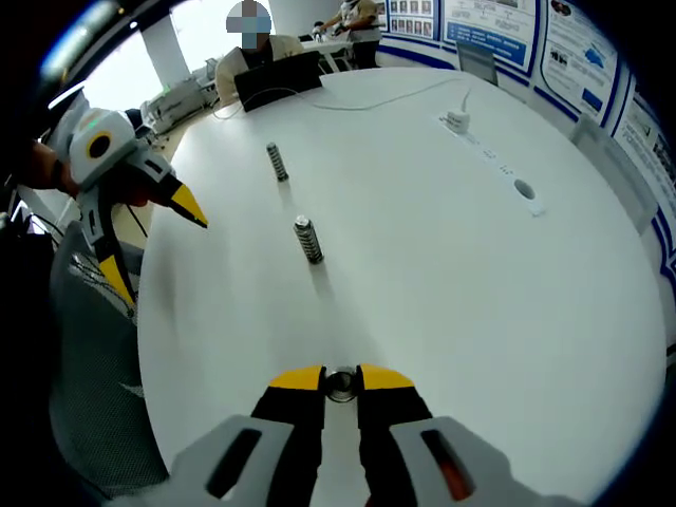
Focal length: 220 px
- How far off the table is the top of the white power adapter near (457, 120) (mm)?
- 42 millimeters
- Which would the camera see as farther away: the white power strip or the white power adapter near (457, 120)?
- the white power adapter
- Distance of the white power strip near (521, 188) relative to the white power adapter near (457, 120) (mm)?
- 157 millimeters
